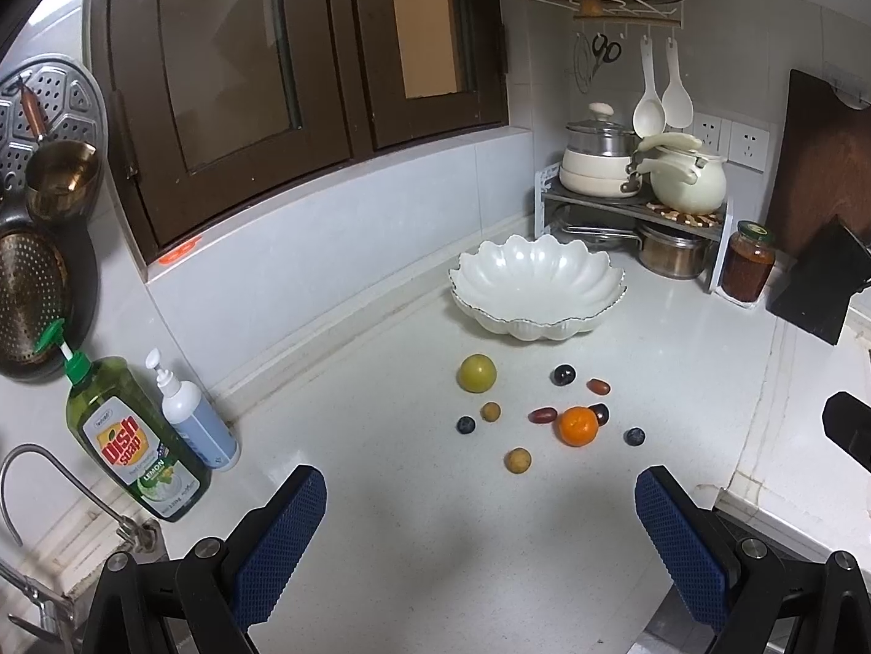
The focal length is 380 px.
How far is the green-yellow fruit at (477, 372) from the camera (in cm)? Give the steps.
Actual span ≈ 4.9 cm
Edge pixels: (471, 391), (483, 355)
Span in the image = √((483 − 471)² + (391 − 355)²) = 38 px
Distance from the camera = focal length × actual span / span in the image = 380 × 4.9 / 38 = 49.0 cm
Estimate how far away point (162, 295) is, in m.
0.34
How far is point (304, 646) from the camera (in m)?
0.25
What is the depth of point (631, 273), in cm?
69.2
